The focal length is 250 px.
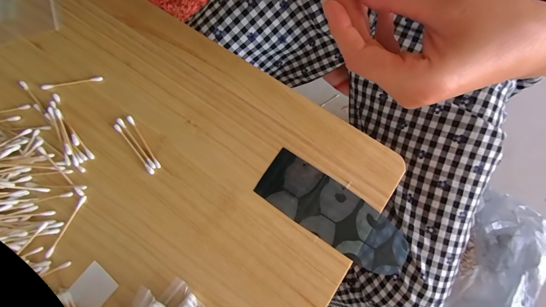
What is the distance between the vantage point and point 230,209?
0.273 metres

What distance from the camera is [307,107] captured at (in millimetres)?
292

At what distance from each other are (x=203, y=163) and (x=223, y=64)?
12.3cm

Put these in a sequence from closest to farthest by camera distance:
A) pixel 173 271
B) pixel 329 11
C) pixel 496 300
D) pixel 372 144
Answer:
1. pixel 329 11
2. pixel 173 271
3. pixel 372 144
4. pixel 496 300

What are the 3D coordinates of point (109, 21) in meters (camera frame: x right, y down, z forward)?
(-0.208, -0.168, 0.317)

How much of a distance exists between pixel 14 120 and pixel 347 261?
1.351 ft

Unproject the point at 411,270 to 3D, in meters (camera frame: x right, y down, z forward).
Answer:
(0.169, 0.142, 0.304)

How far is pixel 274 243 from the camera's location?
0.874 ft

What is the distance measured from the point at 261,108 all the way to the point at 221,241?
0.156m

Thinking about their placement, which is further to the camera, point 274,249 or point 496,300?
point 496,300

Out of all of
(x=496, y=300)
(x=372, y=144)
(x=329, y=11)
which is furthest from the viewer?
(x=496, y=300)

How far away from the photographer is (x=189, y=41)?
311 millimetres

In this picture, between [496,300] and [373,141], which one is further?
[496,300]

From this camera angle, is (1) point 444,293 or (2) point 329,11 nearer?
(2) point 329,11

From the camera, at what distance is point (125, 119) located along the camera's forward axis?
0.290 metres

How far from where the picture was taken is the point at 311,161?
28.0cm

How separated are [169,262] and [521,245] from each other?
788 mm

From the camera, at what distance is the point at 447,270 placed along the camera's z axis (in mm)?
298

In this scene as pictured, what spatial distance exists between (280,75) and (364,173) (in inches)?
8.18

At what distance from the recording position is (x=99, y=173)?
0.918 feet

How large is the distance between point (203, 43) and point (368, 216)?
28.5 centimetres

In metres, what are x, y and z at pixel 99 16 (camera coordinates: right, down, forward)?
(-0.222, -0.176, 0.319)

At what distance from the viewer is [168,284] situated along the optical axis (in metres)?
0.254
